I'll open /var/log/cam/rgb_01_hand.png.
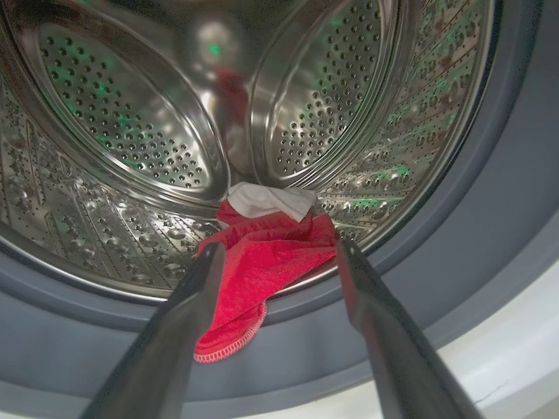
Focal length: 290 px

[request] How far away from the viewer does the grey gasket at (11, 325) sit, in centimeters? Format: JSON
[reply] {"value_cm": 16.1}
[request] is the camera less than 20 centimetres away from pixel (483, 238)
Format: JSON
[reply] {"value": true}
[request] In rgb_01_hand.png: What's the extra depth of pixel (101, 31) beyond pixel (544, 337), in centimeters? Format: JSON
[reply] {"value_cm": 14.0}
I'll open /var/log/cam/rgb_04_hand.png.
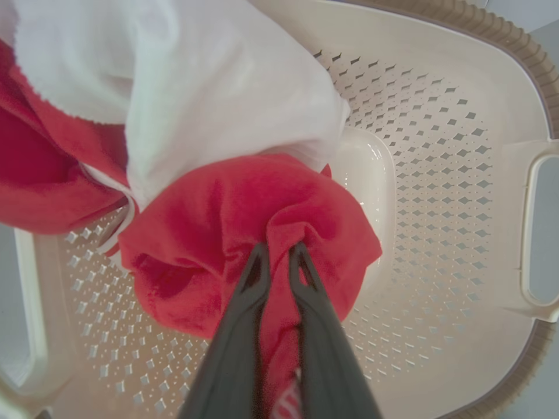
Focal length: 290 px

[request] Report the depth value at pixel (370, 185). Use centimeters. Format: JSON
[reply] {"value_cm": 26.0}
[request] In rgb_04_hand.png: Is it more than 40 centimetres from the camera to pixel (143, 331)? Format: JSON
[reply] {"value": false}
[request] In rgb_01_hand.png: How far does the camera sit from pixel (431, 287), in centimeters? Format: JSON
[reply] {"value_cm": 14.0}
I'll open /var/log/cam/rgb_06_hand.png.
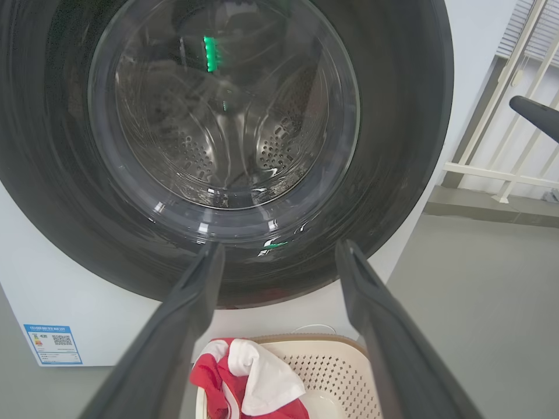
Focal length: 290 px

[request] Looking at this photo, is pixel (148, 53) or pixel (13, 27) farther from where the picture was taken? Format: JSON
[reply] {"value": "pixel (148, 53)"}
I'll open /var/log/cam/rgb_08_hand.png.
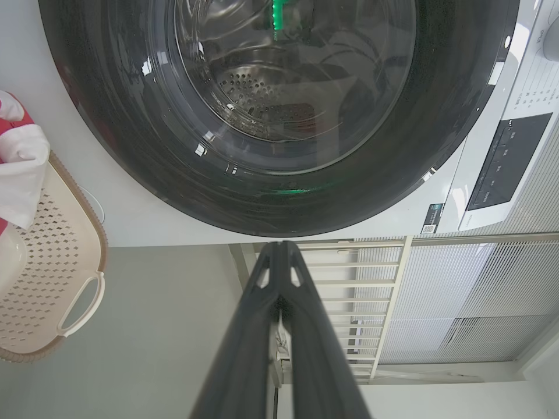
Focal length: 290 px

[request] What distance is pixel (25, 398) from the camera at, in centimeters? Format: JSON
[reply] {"value_cm": 46.3}
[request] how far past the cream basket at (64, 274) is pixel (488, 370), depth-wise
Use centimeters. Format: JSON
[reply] {"value_cm": 180.0}
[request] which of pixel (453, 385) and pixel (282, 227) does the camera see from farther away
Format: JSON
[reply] {"value": "pixel (453, 385)"}
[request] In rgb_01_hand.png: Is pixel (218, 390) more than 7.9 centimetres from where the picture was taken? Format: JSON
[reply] {"value": true}
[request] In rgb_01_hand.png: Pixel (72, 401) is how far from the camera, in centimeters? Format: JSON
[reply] {"value_cm": 15.7}
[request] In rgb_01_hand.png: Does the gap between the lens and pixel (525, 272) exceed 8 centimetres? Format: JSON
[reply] {"value": true}
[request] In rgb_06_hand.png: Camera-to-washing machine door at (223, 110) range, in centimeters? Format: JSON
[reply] {"value_cm": 36.3}
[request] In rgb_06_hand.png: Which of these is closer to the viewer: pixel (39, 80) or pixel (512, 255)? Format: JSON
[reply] {"value": "pixel (39, 80)"}
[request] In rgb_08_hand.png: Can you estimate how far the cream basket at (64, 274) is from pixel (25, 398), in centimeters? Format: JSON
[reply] {"value_cm": 23.9}
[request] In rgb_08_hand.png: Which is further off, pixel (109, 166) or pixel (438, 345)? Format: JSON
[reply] {"value": "pixel (438, 345)"}
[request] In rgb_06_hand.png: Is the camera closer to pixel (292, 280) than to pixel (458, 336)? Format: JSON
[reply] {"value": true}
